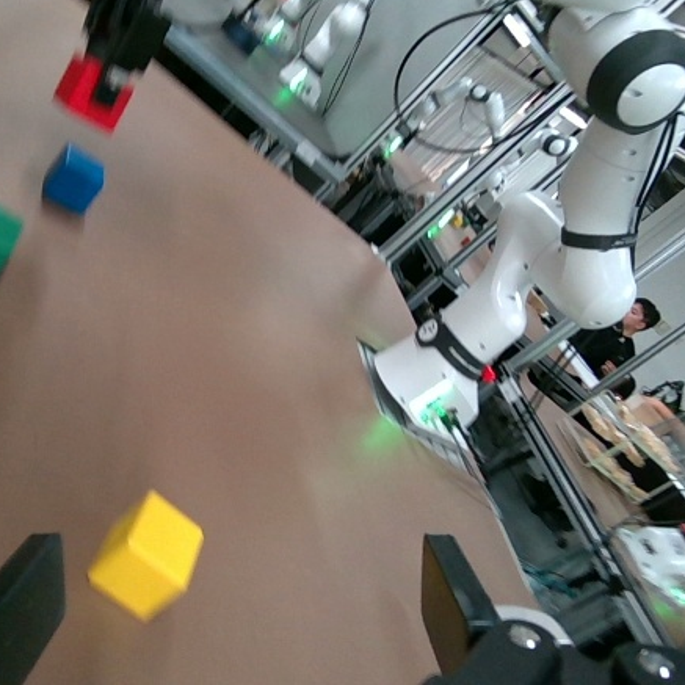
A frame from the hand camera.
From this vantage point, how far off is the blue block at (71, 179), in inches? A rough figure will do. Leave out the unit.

27

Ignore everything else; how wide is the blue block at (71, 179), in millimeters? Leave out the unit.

59

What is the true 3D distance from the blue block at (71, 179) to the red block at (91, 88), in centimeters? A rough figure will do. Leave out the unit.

15

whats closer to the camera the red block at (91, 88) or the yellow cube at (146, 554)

yellow cube

